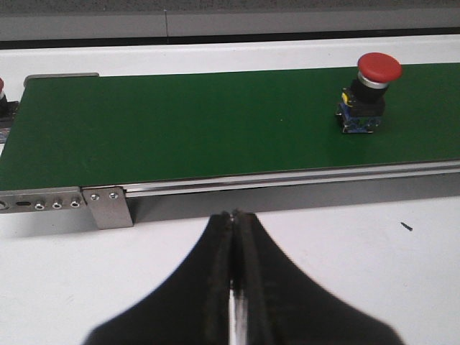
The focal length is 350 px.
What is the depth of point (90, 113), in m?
0.36
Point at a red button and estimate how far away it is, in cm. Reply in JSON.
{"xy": [379, 67], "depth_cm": 31.5}
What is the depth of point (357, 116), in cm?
34.0
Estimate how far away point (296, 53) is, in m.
0.56
